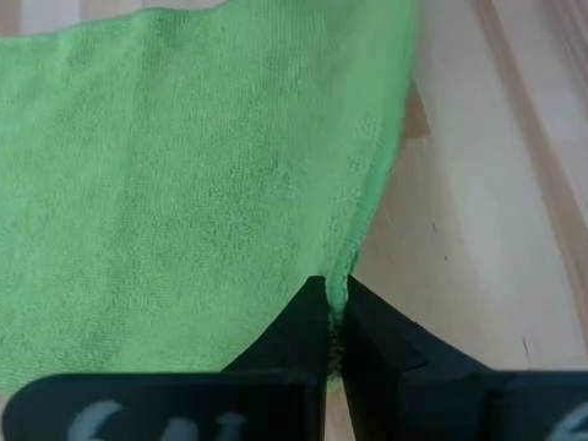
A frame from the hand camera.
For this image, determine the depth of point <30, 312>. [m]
Around 0.180 m.
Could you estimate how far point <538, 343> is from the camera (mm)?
Around 140 mm.
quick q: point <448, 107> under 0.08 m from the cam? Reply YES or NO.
NO.
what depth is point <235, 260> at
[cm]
Around 17.0 cm.
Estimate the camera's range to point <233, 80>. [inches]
Around 7.5 in.
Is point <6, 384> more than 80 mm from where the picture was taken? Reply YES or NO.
YES.
